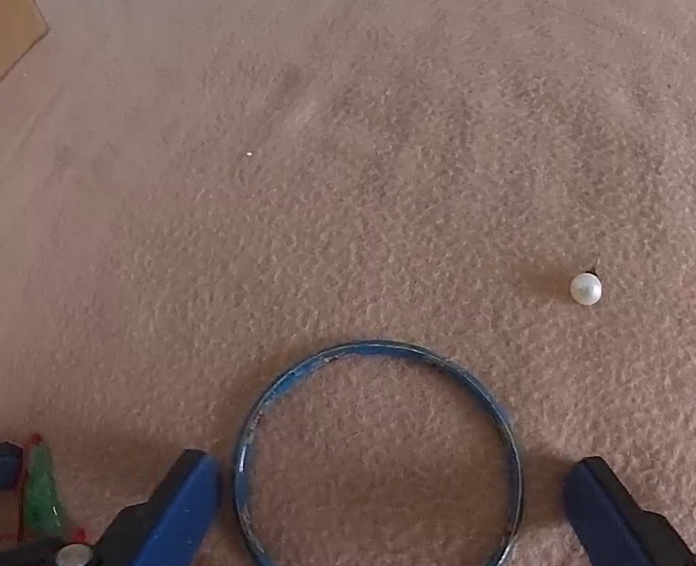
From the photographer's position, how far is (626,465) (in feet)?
0.33

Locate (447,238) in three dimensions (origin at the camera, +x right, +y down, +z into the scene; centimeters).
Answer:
(2.8, -1.3, 13.7)

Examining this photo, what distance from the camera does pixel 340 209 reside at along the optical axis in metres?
0.15

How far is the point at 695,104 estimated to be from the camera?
0.15m

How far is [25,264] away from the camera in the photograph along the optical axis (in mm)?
158

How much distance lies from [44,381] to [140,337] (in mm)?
39

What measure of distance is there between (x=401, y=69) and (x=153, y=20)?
0.14 metres

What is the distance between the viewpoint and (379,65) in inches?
6.92

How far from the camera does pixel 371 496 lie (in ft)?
0.36

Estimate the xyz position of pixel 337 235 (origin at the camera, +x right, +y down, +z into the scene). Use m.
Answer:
(-0.003, -0.014, 0.142)

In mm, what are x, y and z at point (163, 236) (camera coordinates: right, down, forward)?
(-59, -15, 152)

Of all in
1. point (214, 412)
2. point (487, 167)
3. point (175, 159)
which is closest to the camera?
point (214, 412)

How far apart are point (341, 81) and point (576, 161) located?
0.09 metres

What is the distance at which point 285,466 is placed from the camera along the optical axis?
0.12 metres

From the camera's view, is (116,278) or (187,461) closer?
(187,461)

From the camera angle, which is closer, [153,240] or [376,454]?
[376,454]

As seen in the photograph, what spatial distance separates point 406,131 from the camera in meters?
0.16

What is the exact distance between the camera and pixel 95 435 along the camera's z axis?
0.12 m

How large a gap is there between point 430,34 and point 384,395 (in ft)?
0.48

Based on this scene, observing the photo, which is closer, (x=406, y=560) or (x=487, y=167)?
(x=406, y=560)

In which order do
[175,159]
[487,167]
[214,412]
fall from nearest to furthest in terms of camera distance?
[214,412] < [487,167] < [175,159]

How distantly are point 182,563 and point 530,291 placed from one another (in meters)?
0.11

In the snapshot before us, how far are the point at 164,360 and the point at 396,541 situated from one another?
0.08m
